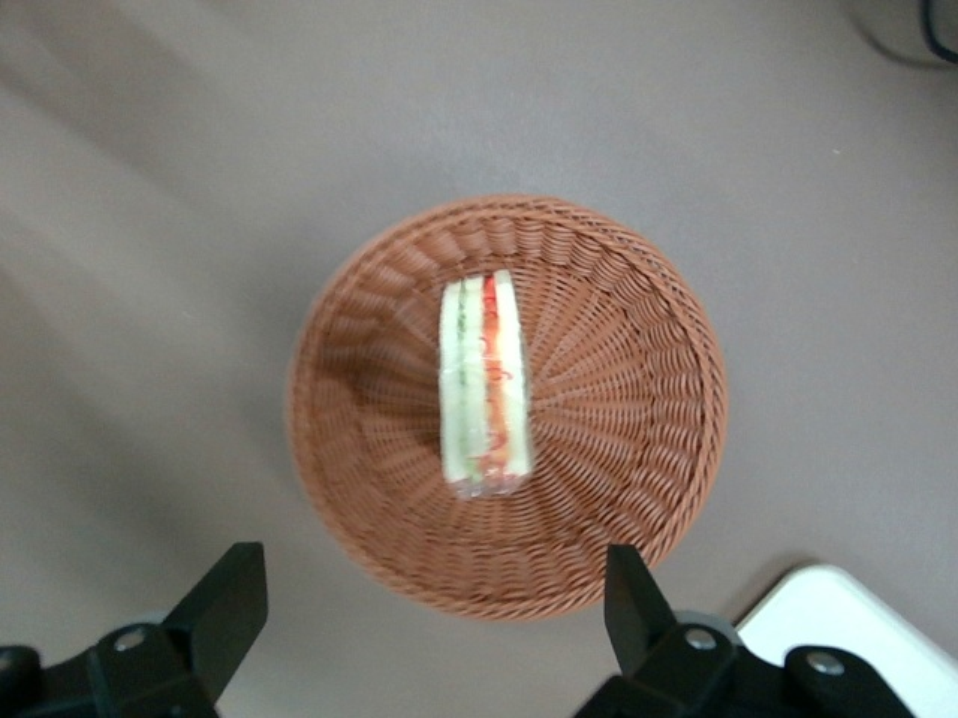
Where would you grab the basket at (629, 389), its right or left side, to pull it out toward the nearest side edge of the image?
Right
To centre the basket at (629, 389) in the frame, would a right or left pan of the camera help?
Right
